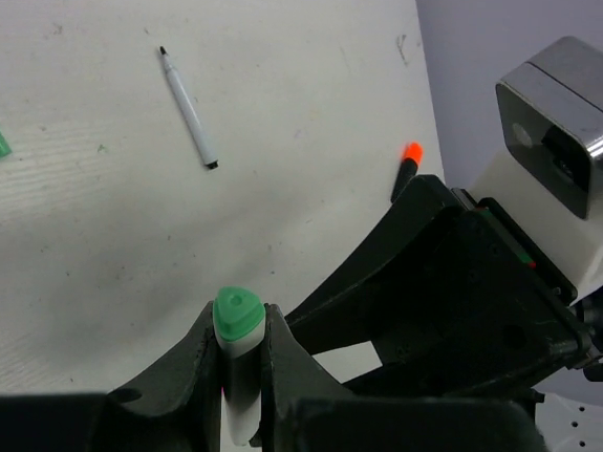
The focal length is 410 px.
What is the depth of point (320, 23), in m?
0.423
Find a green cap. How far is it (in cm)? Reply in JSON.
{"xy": [238, 306], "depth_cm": 9.6}
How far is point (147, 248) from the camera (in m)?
0.262
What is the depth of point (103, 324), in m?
0.238
